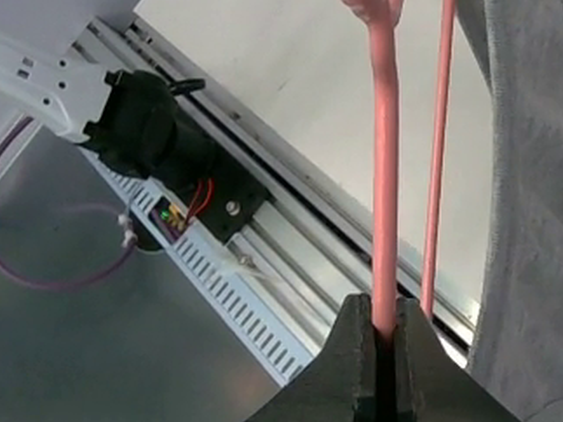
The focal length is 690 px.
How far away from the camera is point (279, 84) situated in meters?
0.722

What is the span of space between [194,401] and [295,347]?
117mm

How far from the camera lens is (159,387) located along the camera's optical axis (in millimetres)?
684

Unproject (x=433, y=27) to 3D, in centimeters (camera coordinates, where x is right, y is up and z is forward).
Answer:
(14.5, 17.6, 64.0)

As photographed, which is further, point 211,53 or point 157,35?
point 157,35

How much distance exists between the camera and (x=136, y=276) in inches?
29.33

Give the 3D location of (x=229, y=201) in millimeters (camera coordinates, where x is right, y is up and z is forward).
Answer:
(-50, 9, 698)

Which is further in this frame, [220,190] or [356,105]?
[220,190]

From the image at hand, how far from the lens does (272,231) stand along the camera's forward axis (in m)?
0.667

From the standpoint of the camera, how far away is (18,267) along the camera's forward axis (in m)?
0.851

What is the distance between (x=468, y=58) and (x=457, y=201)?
13.9 centimetres

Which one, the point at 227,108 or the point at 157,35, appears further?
the point at 157,35

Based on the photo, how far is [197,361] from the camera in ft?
2.194

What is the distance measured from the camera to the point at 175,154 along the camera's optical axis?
68.5 cm

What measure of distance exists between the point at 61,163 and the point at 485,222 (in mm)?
536

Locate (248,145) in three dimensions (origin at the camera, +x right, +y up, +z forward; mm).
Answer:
(-32, 67, 715)

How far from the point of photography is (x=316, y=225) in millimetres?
642

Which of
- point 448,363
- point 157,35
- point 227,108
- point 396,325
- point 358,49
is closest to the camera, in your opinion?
point 448,363

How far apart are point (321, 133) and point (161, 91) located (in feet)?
0.502

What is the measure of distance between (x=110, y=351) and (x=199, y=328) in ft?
0.366

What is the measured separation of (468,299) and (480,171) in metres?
0.111

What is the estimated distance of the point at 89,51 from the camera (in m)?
0.909

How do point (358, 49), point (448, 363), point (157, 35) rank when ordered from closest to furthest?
point (448, 363), point (358, 49), point (157, 35)
